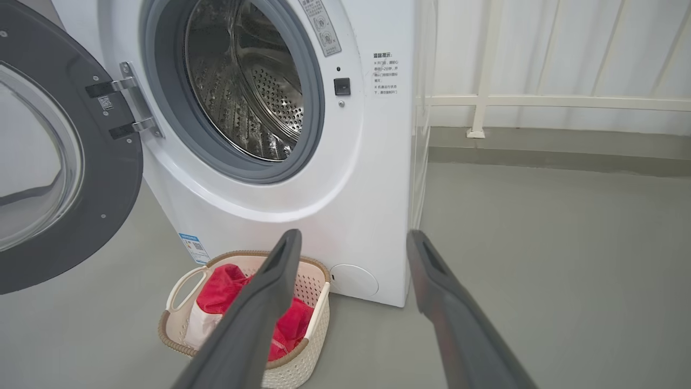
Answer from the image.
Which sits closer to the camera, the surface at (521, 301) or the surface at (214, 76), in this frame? The surface at (521, 301)
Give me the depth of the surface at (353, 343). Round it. Around 48 centimeters
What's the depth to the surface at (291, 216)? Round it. Around 48 centimeters
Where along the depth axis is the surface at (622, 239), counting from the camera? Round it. Around 60 centimeters
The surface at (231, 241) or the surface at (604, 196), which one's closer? The surface at (231, 241)
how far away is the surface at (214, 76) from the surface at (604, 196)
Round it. Around 112 centimeters
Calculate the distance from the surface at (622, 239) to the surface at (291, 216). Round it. Around 77 centimeters
